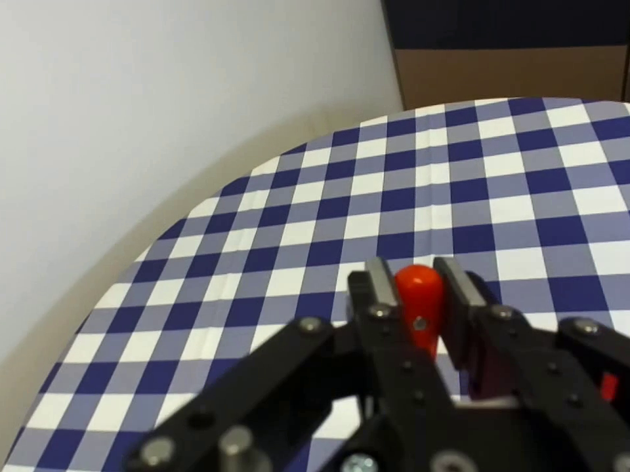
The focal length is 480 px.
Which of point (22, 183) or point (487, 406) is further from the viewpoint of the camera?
point (22, 183)

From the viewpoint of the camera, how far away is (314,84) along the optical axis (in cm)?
116.1

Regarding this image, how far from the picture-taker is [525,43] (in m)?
1.185

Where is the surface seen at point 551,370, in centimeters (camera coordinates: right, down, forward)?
(4.8, 2.7, 9.7)

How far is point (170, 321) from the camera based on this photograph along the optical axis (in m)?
0.618

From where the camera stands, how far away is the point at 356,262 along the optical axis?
58.2 centimetres

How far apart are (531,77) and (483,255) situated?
91.4 centimetres

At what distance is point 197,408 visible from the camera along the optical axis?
91 mm

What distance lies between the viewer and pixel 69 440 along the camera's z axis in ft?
1.748

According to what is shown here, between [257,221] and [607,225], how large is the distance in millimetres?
442

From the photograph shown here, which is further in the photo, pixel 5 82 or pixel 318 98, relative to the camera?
pixel 318 98

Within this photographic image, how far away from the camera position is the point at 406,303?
0.152m

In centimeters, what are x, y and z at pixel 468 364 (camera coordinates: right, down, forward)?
(4.2, 3.5, 13.2)

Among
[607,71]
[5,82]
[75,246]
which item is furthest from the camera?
[607,71]

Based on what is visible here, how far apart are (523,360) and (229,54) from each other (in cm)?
92.4

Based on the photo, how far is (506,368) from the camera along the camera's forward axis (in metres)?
0.105

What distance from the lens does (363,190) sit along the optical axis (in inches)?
26.70

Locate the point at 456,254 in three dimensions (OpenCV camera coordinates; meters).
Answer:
(0.159, 0.021, 0.540)

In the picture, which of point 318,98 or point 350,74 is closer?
point 318,98

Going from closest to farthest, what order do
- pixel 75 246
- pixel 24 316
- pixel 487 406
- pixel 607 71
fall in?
pixel 487 406, pixel 24 316, pixel 75 246, pixel 607 71

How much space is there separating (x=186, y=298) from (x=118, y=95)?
0.347 meters

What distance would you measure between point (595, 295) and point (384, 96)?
112.8 centimetres

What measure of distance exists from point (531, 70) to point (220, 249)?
3.208ft
